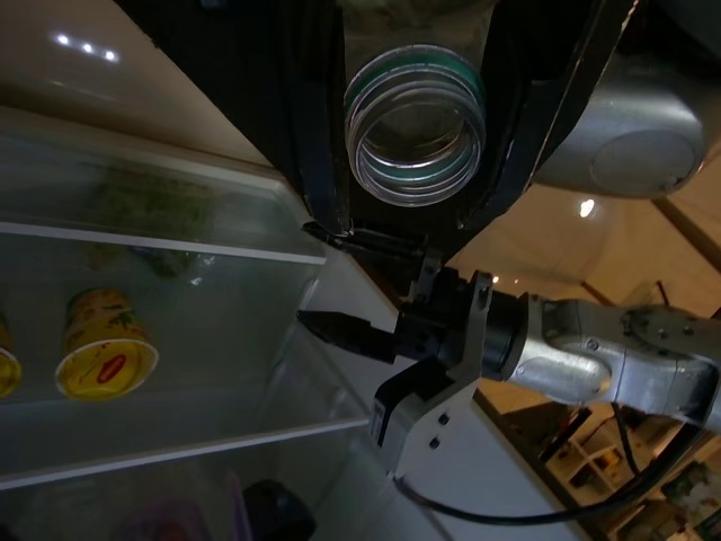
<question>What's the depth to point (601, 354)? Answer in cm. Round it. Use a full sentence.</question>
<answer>Point (601, 354) has a depth from the camera of 26 cm.</answer>
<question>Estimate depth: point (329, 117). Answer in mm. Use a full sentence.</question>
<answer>In camera coordinates, point (329, 117) has a depth of 72 mm.</answer>
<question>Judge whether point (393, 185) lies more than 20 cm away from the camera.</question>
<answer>No</answer>
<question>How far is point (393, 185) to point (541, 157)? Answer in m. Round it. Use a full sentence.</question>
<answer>The segment joining point (393, 185) and point (541, 157) has a length of 0.03 m.</answer>
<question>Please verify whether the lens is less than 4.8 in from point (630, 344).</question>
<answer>No</answer>
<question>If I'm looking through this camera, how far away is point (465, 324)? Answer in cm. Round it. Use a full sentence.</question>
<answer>Along the camera's viewing axis, point (465, 324) is 25 cm out.</answer>
